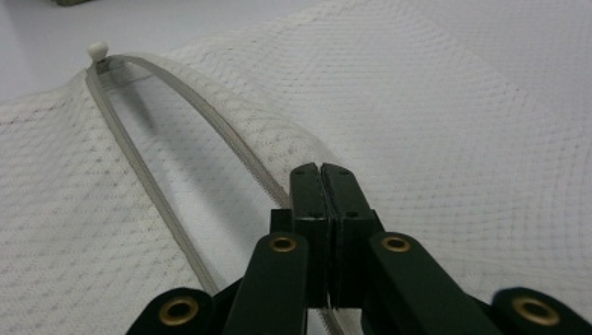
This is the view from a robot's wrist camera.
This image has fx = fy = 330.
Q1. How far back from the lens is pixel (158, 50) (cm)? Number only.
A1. 21.7

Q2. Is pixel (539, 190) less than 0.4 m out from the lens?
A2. yes

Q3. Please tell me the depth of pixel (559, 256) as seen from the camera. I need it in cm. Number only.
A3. 15.4

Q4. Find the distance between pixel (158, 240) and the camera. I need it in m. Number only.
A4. 0.146

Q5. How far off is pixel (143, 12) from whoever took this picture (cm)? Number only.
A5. 23.9

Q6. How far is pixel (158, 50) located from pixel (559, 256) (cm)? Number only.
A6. 25.4

